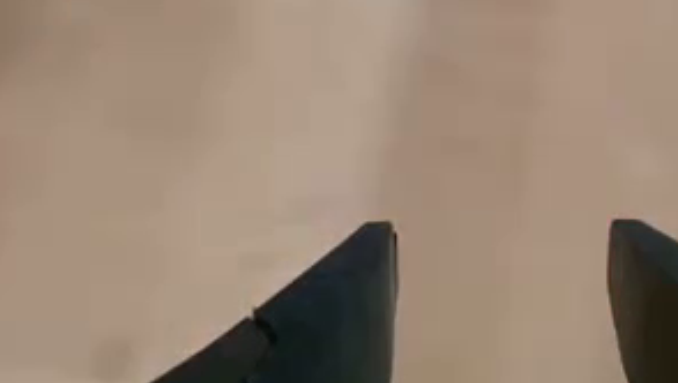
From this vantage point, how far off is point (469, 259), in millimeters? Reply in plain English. The z-distance from the camera to point (469, 259) is 216 millimeters.
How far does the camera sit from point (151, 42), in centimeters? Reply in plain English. From where the picture was taken, point (151, 42) is about 22.7 centimeters away.
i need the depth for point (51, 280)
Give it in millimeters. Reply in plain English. From the viewpoint of this photo, point (51, 280) is 208 millimeters away.
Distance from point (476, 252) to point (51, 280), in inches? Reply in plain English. distance from point (51, 280) to point (476, 252) is roughly 4.5 inches
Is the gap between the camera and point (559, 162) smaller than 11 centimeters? No.
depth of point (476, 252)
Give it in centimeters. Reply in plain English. The estimated depth of point (476, 252) from the camera is 21.7 centimeters.
